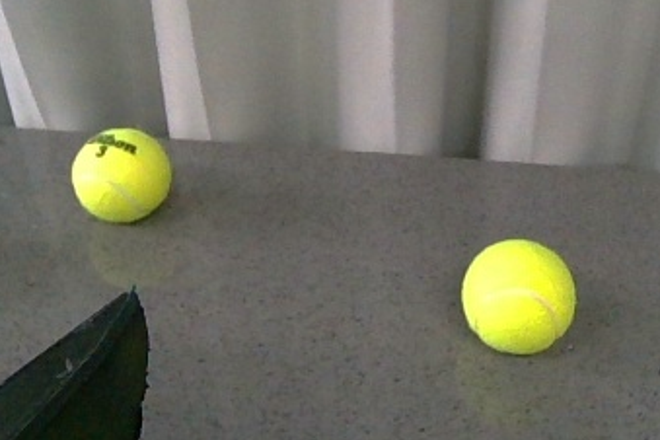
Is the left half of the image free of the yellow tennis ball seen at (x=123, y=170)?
no
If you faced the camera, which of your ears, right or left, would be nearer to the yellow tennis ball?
right
